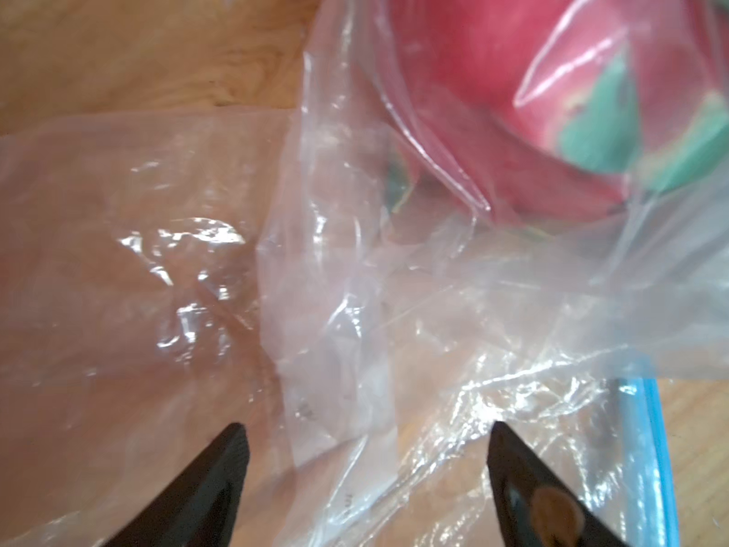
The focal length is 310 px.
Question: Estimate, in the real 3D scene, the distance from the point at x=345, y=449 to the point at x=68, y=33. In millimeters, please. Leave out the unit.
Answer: 220

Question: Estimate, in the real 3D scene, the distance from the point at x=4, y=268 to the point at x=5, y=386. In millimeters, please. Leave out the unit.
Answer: 50

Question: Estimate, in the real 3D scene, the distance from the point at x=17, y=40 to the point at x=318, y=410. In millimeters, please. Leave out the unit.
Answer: 207

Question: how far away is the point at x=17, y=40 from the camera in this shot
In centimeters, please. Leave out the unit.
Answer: 13.3

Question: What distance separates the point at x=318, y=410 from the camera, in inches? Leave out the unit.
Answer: 5.9

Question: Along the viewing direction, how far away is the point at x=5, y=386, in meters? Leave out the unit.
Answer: 0.138

